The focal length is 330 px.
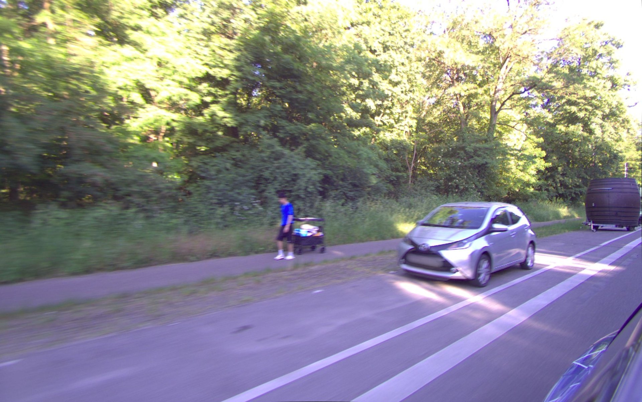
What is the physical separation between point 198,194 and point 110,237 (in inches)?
136

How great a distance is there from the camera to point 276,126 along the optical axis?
13.9 metres

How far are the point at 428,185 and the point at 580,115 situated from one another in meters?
24.4

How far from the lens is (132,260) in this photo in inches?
289

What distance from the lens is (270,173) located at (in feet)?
38.5

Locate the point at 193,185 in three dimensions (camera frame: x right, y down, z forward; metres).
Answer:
(-4.58, -0.41, 12.34)

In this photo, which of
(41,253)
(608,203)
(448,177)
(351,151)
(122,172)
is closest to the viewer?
(41,253)

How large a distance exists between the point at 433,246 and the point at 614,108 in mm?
40929

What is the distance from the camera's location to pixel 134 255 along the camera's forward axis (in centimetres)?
745

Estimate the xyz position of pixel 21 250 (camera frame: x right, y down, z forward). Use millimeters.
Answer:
(-5824, 1006, 6553)

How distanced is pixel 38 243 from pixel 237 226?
14.1ft

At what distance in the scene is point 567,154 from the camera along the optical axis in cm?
3528

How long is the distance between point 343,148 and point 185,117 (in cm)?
717

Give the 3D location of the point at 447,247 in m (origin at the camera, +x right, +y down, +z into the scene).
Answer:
(2.29, 0.84, 5.82)

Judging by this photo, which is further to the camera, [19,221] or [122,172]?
[122,172]

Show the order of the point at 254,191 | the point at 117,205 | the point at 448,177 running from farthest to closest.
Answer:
the point at 448,177, the point at 254,191, the point at 117,205

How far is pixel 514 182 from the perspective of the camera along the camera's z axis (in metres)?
29.7

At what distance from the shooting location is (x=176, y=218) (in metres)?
9.36

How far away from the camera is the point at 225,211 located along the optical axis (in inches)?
398

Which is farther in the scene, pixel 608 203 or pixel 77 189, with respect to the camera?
pixel 608 203

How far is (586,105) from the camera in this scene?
34.1m

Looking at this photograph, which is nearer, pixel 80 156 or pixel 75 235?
pixel 75 235

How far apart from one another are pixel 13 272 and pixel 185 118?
6.81 m
